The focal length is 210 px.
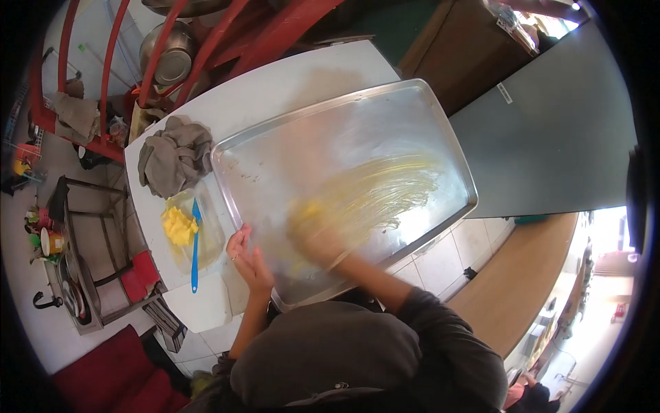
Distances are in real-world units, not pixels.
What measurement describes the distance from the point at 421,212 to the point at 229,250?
0.442 metres

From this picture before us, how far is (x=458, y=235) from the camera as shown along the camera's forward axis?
1360 mm

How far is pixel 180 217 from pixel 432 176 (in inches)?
24.01

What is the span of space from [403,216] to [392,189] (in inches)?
2.85

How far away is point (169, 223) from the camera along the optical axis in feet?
1.173

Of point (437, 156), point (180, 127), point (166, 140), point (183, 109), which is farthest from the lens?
point (437, 156)

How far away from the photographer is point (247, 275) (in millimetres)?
334

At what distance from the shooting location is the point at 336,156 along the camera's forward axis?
458mm

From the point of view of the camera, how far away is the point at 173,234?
345mm

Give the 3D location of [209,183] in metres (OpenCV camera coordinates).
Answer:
(-0.247, -0.039, 0.418)

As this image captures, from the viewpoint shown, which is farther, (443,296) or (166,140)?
(443,296)

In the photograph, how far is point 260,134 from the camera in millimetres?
431

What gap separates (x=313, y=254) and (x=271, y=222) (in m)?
0.113

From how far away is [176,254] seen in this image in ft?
1.216

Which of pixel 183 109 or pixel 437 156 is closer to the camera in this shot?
pixel 183 109

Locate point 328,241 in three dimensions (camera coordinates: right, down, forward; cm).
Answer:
(1.2, 7.7, 39.8)

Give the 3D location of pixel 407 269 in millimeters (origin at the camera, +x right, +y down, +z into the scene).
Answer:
(579, 463, 1296)

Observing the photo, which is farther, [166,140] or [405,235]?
[405,235]

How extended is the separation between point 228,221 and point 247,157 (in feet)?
0.468

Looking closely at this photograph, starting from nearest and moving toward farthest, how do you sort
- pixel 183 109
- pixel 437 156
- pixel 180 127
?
pixel 180 127 → pixel 183 109 → pixel 437 156

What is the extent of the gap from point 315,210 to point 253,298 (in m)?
0.209

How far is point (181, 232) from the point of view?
34.9 cm

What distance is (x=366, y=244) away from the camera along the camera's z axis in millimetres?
454
